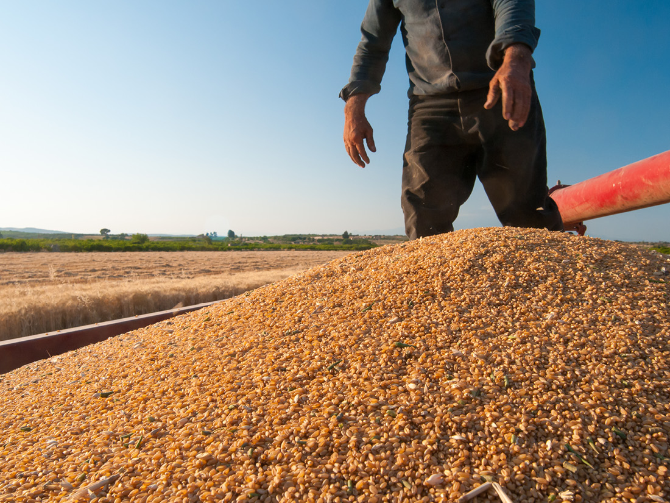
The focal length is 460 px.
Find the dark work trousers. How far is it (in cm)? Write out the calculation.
Position in the image: (469, 156)
Edges: (405, 147), (546, 181)
Size in pixels = √((546 − 405)² + (181 − 147)²) = 145 px
Physical size ≈ 36.0 cm
Depth = focal length × physical size ÷ size in pixels = 460 × 36.0 ÷ 145 = 114.2 cm
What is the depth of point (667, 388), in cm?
58.1
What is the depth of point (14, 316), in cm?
120.8
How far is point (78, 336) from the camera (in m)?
1.06
